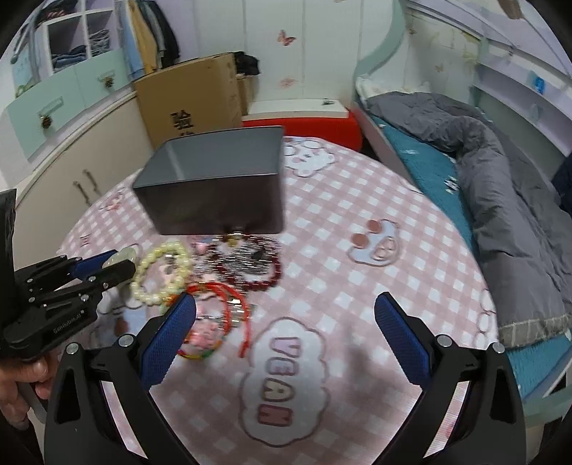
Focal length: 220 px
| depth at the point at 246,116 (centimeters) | 125.7 |
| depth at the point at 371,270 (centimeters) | 18.2 |
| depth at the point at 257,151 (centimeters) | 18.7 |
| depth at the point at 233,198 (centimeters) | 18.0 |
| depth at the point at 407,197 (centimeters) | 24.1 |
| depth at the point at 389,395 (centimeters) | 11.3 |
